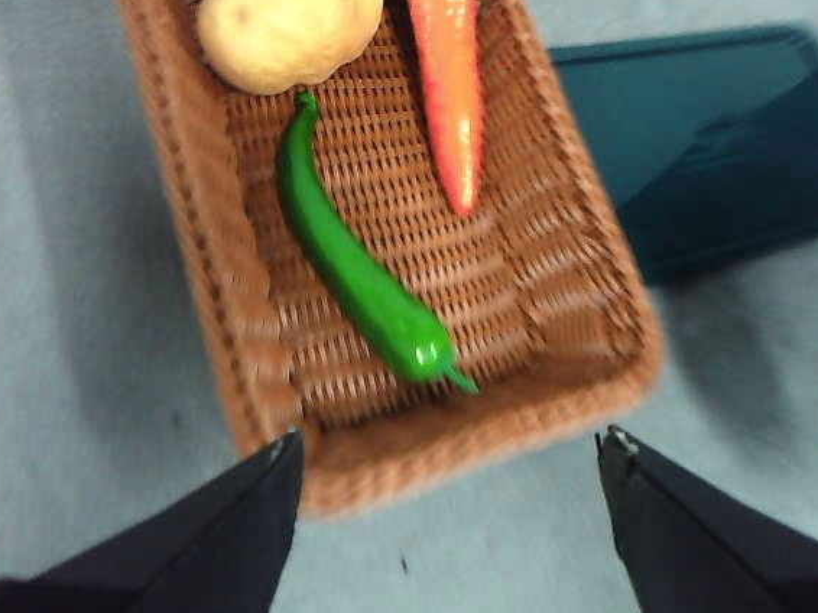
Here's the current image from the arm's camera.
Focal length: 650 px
The green pepper doesn't move. Which way, right or left, does the brown wicker basket seen at [200, 188] need to travel in the image to reach it?
Answer:
right
In the camera image, which side of the hand is the potato on: right or left?
Answer:
left
Which way, up or down in the image, would the carrot have to slide to end up at the brown wicker basket seen at [200, 188]?
Answer:
down
